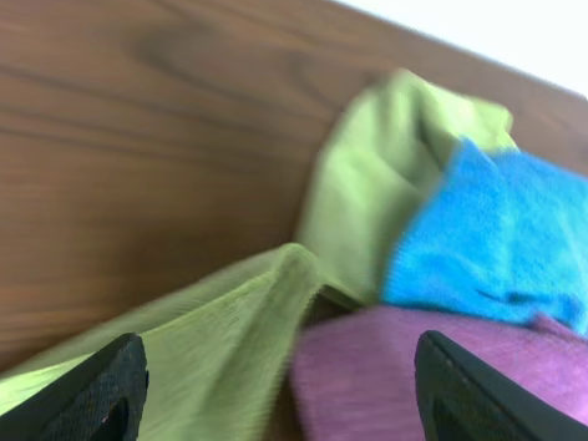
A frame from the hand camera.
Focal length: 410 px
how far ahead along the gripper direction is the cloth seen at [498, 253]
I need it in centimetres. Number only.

10.7

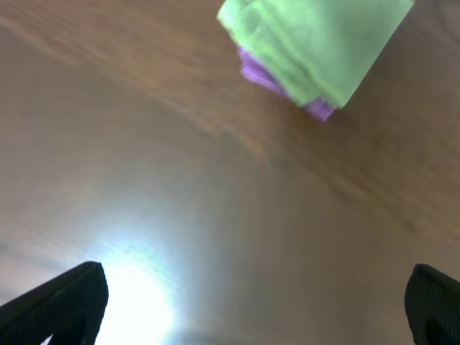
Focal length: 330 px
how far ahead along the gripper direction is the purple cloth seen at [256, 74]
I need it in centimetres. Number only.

26.5

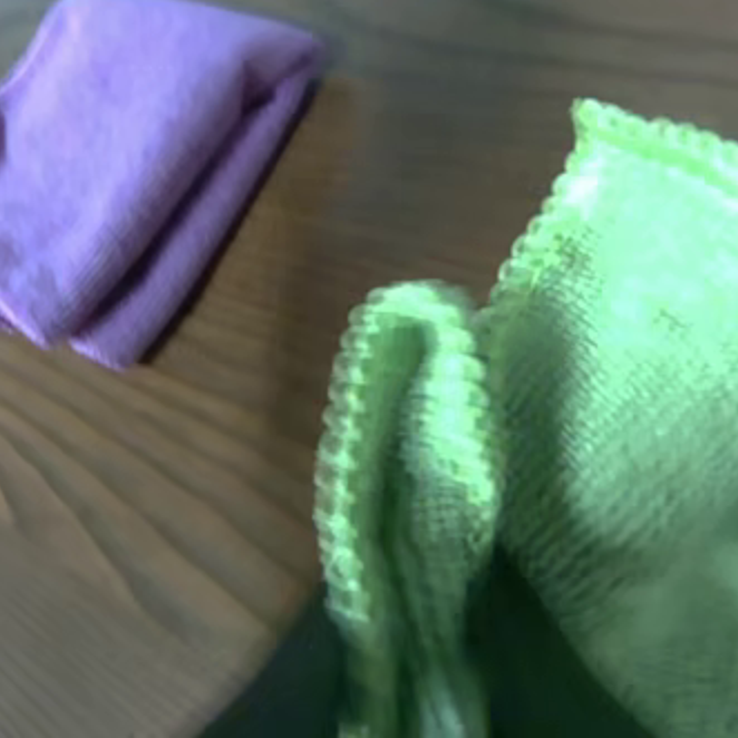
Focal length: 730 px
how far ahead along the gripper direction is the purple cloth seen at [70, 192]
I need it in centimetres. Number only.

17.9

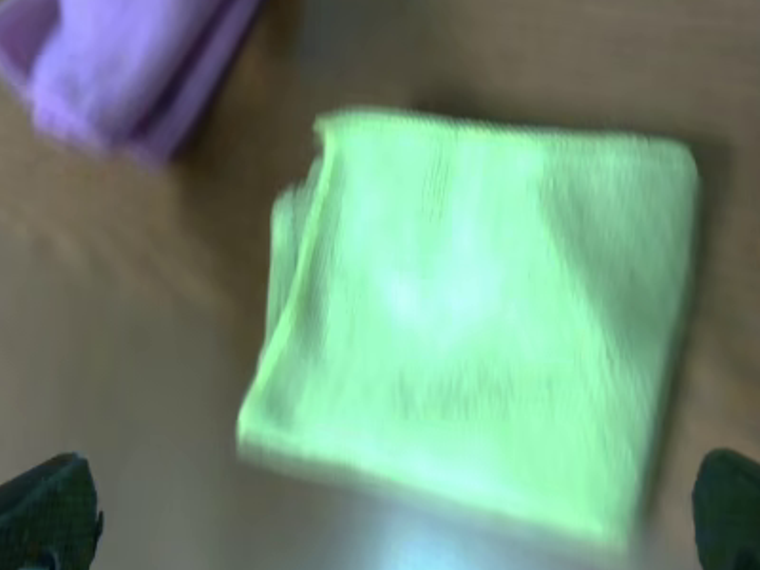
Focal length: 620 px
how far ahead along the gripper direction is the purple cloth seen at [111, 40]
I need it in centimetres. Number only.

26.9

